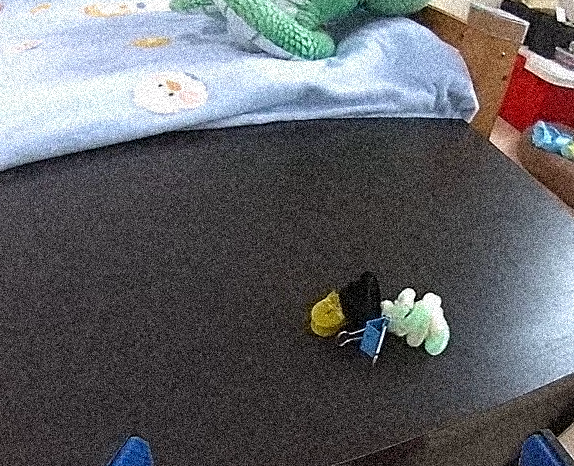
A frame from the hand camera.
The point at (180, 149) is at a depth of 46.4 centimeters.
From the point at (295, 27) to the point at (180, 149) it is 22.3 centimeters.
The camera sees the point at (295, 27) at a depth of 54.3 centimeters.
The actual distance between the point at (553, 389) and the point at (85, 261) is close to 36.0 centimeters.
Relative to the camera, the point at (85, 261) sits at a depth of 32.7 centimeters.
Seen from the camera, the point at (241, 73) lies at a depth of 51.2 centimeters.
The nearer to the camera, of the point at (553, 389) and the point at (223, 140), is the point at (553, 389).
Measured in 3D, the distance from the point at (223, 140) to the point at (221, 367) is 28.4 centimeters.
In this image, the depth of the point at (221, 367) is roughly 26.2 centimeters.
